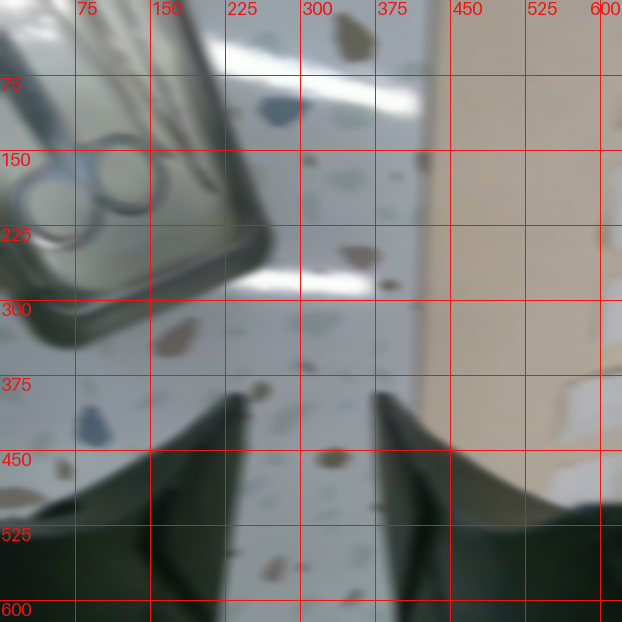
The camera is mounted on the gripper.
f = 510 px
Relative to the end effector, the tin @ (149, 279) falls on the left.
